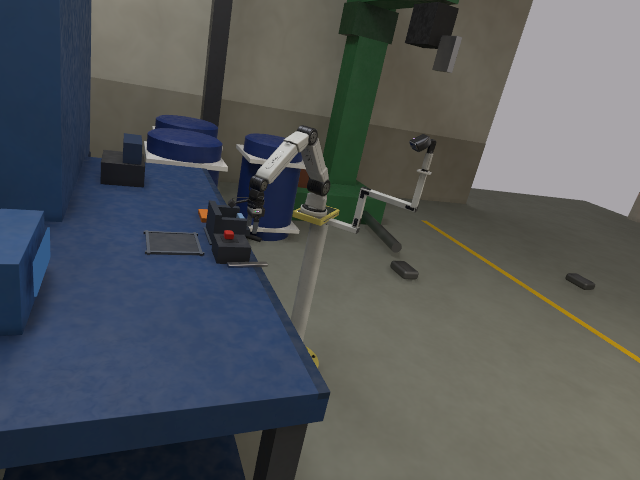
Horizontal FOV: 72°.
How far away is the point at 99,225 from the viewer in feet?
6.467

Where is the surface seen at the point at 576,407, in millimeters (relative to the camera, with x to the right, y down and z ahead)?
(1678, 1096, 2862)

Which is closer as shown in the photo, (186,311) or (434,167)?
(186,311)

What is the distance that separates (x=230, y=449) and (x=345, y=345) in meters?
1.408

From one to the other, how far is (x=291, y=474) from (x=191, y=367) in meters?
0.492

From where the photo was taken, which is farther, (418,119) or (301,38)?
(418,119)

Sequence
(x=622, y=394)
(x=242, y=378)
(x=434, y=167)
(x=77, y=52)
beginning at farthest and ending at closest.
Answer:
1. (x=434, y=167)
2. (x=622, y=394)
3. (x=77, y=52)
4. (x=242, y=378)

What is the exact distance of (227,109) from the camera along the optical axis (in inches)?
226.08

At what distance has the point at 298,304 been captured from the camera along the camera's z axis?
250.7 centimetres

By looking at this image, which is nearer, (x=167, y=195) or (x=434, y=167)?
(x=167, y=195)

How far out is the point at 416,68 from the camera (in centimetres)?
650.5

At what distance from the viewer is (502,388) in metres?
2.893

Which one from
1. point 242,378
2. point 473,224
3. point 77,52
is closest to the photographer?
point 242,378

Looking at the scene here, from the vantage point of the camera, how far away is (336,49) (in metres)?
5.958

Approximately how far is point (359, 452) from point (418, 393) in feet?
2.180

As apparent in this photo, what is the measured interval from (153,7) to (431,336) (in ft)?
15.344

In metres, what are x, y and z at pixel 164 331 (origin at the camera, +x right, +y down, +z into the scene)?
(-0.481, 0.283, 1.354)

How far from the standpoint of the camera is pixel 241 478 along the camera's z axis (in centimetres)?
158.1

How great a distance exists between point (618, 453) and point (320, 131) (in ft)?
16.524

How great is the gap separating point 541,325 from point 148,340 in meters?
3.619

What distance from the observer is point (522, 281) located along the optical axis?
4824 mm

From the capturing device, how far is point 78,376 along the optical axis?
111.3 cm

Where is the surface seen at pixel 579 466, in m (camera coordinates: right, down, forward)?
(1.406, 1.227, 2.370)
